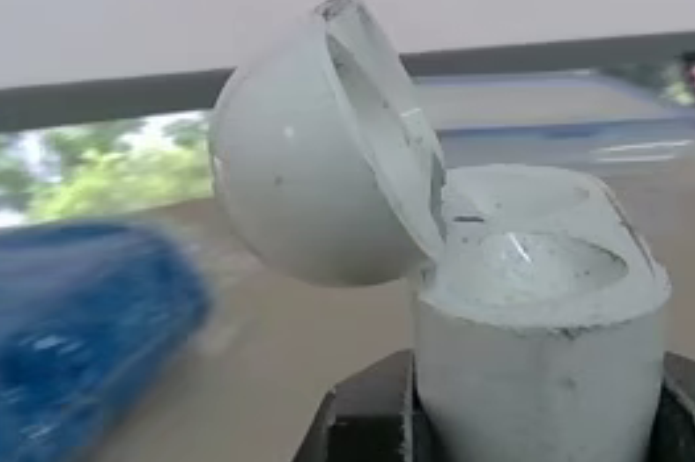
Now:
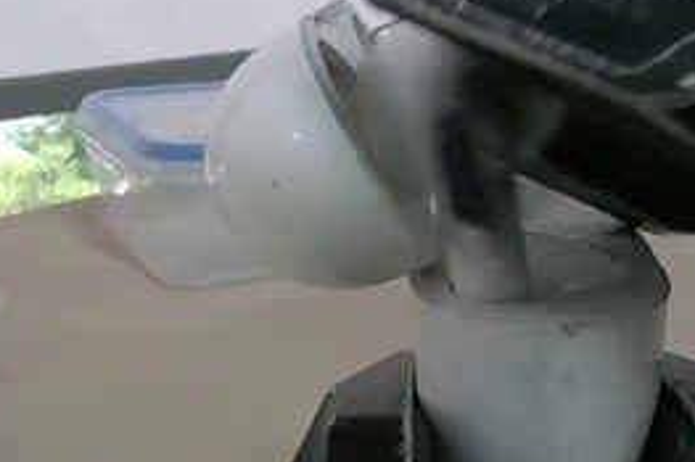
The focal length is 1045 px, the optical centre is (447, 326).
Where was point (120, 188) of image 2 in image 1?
hidden
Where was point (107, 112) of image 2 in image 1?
hidden
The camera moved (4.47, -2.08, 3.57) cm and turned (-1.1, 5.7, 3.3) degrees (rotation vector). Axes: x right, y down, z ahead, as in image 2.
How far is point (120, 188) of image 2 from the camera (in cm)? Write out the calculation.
Match in image 1: hidden, so can't triangulate
Estimated depth: about 50.3 cm
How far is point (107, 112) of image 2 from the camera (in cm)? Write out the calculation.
Match in image 1: hidden, so can't triangulate
Estimated depth: about 50.6 cm
